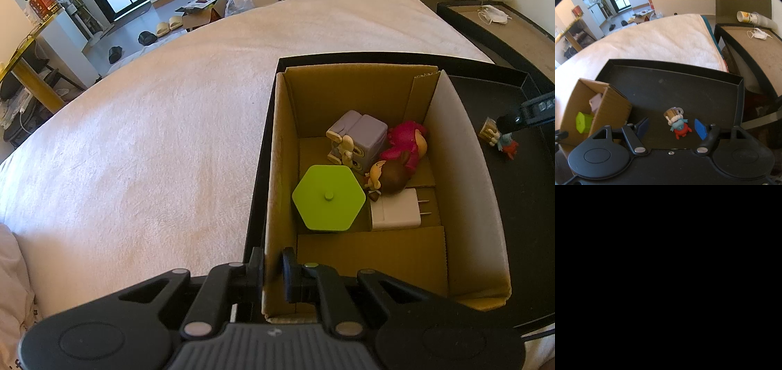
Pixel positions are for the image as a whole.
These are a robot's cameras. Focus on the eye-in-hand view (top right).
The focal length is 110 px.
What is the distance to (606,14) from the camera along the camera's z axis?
204.0 centimetres

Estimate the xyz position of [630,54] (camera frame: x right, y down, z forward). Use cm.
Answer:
(-15.4, -14.6, 35.8)

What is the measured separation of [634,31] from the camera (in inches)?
17.23

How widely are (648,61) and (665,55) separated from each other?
6.6 centimetres

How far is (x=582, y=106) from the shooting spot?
23.4cm

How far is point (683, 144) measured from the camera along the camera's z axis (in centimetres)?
19.4

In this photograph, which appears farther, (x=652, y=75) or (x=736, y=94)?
(x=652, y=75)

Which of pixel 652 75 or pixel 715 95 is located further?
pixel 652 75

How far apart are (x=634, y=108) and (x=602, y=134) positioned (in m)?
0.19

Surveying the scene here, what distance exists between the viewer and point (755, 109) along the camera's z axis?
1.379 ft

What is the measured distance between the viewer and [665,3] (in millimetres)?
1024

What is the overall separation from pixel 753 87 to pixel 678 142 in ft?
0.82

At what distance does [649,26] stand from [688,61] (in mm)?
310

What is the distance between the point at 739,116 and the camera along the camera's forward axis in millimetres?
175

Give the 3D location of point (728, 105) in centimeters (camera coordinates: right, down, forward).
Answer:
(12.5, 2.4, 20.8)

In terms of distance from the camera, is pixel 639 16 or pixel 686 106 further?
pixel 639 16

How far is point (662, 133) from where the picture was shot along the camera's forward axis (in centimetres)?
21.3
